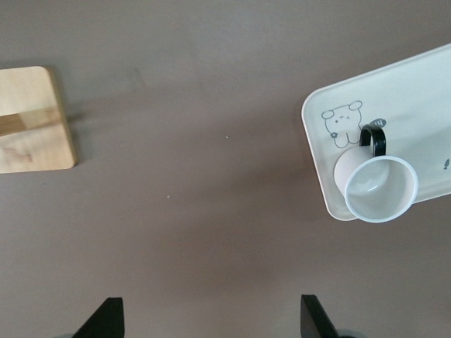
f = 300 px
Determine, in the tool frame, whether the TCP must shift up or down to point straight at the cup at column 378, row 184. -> up
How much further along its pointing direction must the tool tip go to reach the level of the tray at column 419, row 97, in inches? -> 10.9 in
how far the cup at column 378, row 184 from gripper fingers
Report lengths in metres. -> 0.403 m
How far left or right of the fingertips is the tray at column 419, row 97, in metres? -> right 0.276 m
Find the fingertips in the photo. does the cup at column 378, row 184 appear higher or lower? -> higher
